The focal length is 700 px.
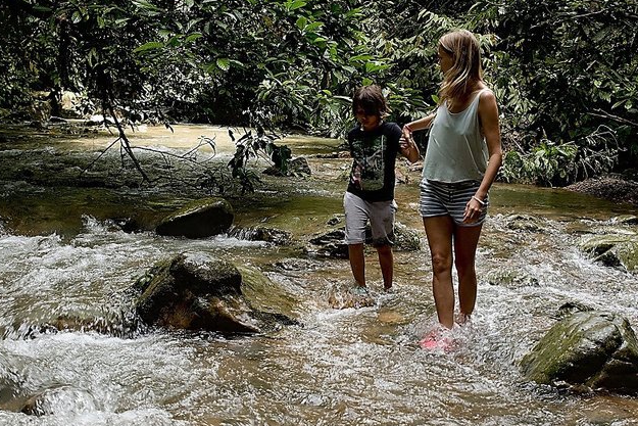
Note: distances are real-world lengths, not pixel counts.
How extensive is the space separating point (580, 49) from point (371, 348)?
7.46 m

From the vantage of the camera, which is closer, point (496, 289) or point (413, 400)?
point (413, 400)

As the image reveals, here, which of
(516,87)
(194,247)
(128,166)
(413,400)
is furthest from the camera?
(128,166)

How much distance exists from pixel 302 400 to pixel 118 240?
480 centimetres

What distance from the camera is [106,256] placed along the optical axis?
737cm

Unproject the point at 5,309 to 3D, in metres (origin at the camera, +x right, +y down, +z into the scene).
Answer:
(-2.42, 0.75, 5.65)

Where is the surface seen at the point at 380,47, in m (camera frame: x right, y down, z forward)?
(1.10, -2.94, 12.42)

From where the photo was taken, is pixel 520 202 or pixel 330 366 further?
pixel 520 202

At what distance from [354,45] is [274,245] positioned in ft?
9.93

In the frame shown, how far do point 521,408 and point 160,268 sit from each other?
3.10 m

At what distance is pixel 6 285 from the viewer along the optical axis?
6.29 metres

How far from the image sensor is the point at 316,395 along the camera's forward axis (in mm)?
4152

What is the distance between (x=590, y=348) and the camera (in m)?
4.19

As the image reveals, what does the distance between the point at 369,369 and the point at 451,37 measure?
7.37 feet

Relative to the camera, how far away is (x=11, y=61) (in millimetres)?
16445

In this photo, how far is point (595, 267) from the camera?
758 cm

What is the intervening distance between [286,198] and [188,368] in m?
6.99

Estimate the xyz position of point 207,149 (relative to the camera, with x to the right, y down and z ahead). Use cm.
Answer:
(-287, -165, 1861)

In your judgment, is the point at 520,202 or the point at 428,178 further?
the point at 520,202

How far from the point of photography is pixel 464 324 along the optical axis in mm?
5236

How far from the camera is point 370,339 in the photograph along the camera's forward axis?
5129 millimetres

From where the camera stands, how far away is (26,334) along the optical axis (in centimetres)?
523

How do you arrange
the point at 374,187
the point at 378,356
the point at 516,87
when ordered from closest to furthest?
the point at 378,356 → the point at 374,187 → the point at 516,87
